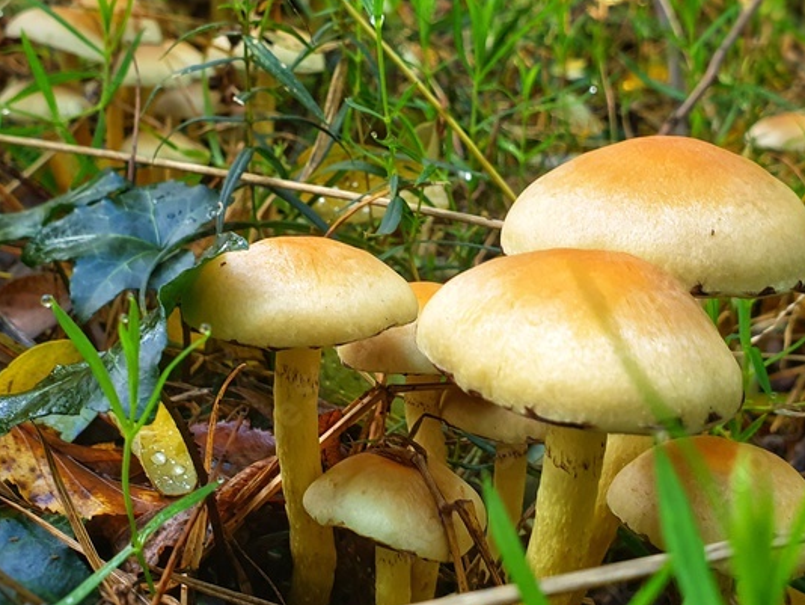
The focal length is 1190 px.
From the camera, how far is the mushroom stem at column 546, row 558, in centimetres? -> It's 19.8 centimetres away.
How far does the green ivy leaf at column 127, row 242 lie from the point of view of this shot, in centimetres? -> Around 22.0 centimetres.
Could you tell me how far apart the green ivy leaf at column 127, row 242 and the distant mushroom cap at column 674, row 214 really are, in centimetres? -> Around 9.8 centimetres, point to point.
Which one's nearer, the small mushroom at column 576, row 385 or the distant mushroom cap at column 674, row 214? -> The small mushroom, by the look of it.
